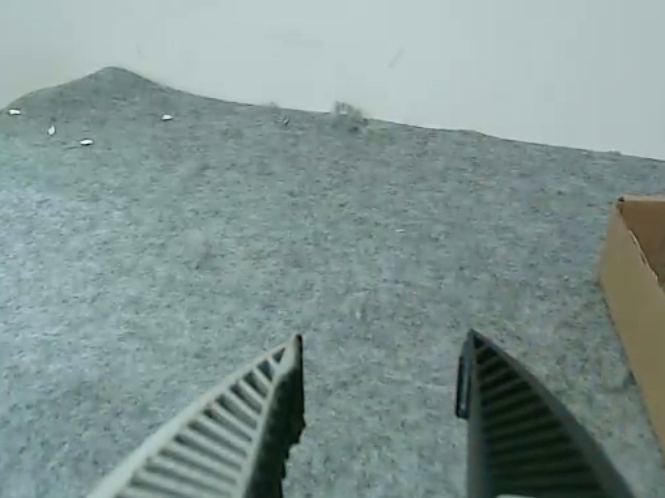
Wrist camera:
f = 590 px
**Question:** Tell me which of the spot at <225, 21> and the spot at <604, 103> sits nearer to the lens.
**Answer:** spot at <604, 103>

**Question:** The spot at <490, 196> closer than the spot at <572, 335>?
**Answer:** no

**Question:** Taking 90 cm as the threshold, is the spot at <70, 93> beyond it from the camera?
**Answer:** no

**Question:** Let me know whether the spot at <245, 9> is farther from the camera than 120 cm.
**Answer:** no

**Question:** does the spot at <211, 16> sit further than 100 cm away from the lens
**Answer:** no

